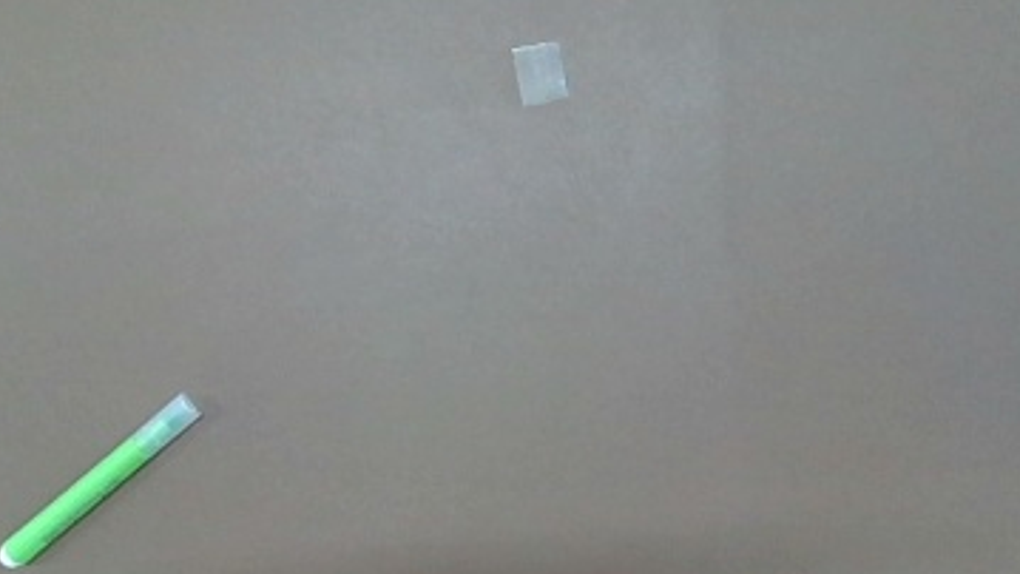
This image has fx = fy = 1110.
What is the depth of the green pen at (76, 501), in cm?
59.5
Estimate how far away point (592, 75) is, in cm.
56.3
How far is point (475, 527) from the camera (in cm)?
58.2
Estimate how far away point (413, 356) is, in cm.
57.6
